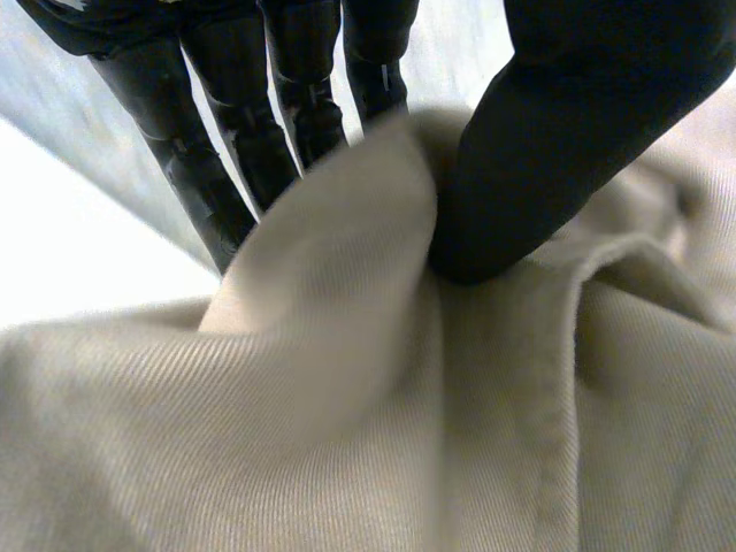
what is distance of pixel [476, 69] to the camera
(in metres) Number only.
0.540
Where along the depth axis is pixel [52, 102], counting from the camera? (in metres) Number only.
0.459
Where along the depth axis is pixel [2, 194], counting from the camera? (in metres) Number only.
0.423
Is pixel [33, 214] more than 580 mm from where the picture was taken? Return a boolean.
false
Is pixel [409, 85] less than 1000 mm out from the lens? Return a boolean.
true
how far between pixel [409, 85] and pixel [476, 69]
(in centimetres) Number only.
8.6
